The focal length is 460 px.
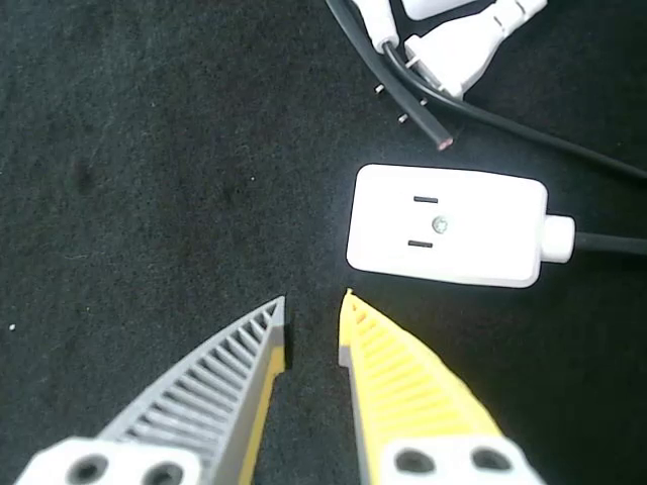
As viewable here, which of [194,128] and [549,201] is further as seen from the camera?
[194,128]

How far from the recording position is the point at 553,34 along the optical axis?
0.14m

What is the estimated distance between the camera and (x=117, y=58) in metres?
0.18

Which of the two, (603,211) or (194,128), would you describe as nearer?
(603,211)

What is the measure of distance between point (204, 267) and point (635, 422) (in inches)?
5.31

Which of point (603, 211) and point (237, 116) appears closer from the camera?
point (603, 211)

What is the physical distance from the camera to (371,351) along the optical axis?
0.358ft

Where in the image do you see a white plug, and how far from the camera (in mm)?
(454, 57), 134 mm

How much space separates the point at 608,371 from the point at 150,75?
18.1 centimetres

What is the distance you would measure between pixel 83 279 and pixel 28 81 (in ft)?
0.30

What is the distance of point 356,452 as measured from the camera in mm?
137

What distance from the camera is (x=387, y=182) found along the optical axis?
0.400 feet

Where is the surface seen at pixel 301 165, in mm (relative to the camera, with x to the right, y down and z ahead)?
(-7, -27, 154)

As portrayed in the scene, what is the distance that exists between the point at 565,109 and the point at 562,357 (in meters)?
0.07

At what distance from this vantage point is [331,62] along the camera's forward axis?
0.16 meters

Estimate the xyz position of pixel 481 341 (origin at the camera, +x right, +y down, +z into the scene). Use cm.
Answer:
(4.6, 2.8, 13.1)

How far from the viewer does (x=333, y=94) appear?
154 mm

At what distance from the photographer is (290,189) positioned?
6.08 inches
